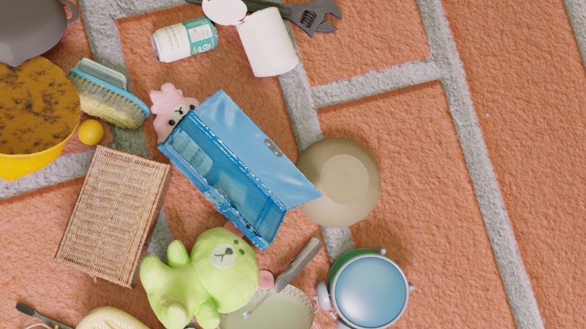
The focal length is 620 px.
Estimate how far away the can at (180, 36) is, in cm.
100.1
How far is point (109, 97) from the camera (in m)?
0.95
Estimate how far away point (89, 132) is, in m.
0.94
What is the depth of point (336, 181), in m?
0.99
